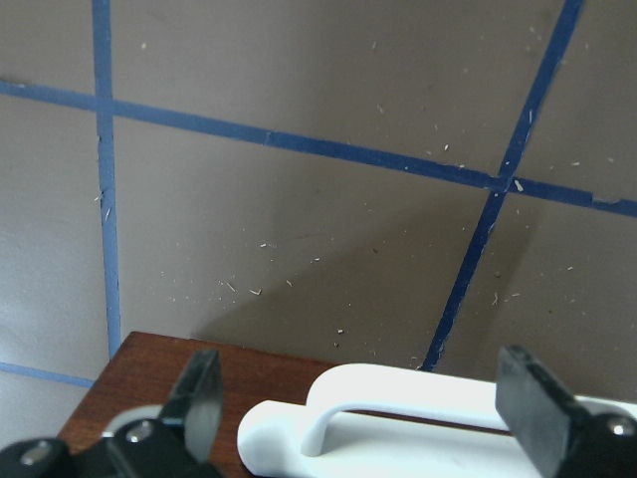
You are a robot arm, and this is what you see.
- What's the sideways correction so the jaws line up with the white handle?
- Right: 0.4 centimetres
- How far ahead, along the approach direction, is the white handle from the gripper fingers?
- 1.4 centimetres
- In the camera's picture, would you move the gripper up or down to point at the white handle?
- Down
